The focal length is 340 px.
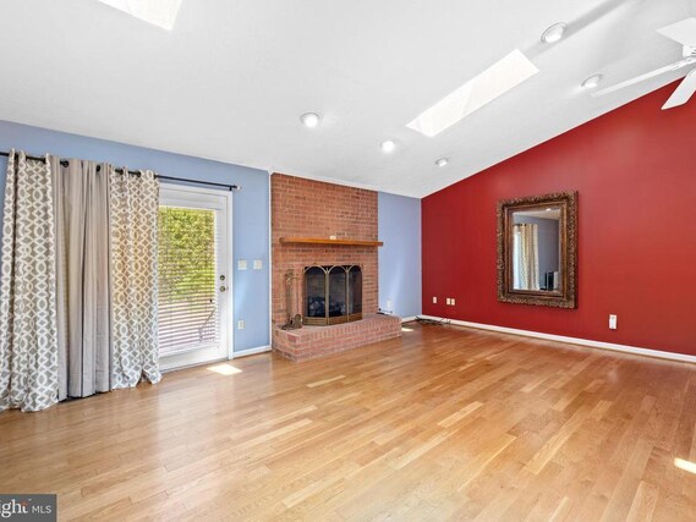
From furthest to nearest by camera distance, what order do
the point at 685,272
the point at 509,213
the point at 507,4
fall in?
1. the point at 509,213
2. the point at 685,272
3. the point at 507,4

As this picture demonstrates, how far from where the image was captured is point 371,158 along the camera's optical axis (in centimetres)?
437

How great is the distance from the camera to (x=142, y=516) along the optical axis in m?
1.61

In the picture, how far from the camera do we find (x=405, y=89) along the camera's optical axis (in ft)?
10.0

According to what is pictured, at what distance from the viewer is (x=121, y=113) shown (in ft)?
9.49

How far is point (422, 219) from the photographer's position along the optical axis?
626cm

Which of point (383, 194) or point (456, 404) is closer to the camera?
point (456, 404)

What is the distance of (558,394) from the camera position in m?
2.82

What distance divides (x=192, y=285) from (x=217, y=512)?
8.35 feet

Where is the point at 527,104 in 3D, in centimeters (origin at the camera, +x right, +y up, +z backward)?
(193, 167, -358)

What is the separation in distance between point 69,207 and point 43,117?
2.31 ft

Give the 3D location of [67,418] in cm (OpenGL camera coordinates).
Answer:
(-206, -117, -263)

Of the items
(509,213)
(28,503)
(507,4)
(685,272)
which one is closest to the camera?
(28,503)

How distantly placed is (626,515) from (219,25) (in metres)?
3.43

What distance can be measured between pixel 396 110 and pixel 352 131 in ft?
1.74

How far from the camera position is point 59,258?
2925 millimetres

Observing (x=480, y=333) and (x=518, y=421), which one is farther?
(x=480, y=333)

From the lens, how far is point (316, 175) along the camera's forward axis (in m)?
4.63

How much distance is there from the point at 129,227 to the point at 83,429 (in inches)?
66.8

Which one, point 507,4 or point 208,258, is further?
point 208,258

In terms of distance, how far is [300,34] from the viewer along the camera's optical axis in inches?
92.2

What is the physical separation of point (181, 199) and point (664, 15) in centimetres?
458

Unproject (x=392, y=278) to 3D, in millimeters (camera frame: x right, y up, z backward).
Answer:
(758, -291, -5787)
